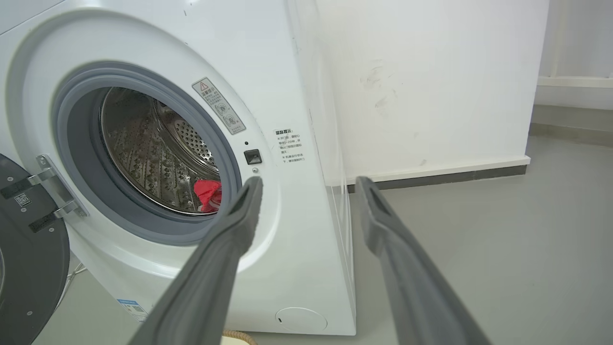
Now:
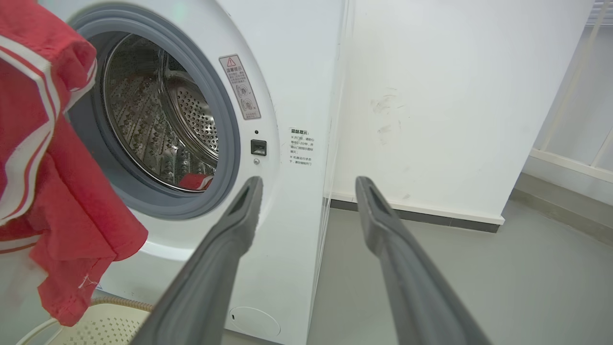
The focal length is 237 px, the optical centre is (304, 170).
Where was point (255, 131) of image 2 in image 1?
[245, 142]
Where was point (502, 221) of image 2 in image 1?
[528, 160]
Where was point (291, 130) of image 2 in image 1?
[275, 132]
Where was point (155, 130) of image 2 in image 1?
[165, 166]
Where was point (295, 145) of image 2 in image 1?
[284, 145]
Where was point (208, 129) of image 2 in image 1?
[209, 152]
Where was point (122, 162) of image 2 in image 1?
[141, 204]
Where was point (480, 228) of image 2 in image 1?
[506, 173]
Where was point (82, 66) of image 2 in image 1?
moved
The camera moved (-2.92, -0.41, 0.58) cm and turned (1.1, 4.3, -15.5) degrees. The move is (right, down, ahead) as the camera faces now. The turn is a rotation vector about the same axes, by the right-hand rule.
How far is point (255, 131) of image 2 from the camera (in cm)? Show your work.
Same point in image 1: (245, 142)
Lens distortion: small
With the camera's turn undone = (245, 142) rotated by (-1.1, -4.3, 15.5) degrees = (235, 129)
Shift in x = 235 - 255 = -20 px
Pixels from centre = 235 - 304 = -69 px
Depth = (focal length * move right - pixels from centre * move ahead) / shift = (237 * (-2.92) - (-69) * 0.58) / (-20) = (-692.04 - (-40.02)) / (-20) = -652.02 / (-20) = 32.6 cm
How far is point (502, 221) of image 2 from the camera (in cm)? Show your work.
Same point in image 1: (528, 160)
Lens distortion: too large to triangulate
Depth ≈ 88.5 cm
